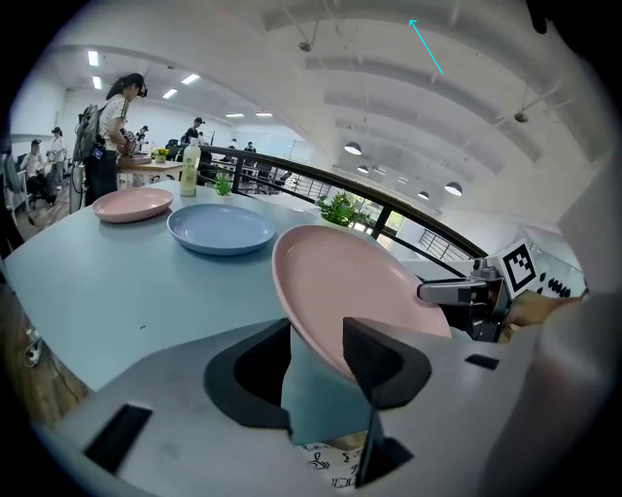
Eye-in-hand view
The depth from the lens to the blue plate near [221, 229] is 0.33 metres.
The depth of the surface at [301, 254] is 0.16 metres.
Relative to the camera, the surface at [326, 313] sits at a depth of 0.13 metres.
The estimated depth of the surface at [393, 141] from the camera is 3.91 metres.
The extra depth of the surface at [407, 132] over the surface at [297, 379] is 3.11 metres.
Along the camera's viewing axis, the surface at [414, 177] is 5.02 metres out.
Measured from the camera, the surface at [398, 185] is 5.86 metres away.
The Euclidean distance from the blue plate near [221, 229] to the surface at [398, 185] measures 7.40 metres.
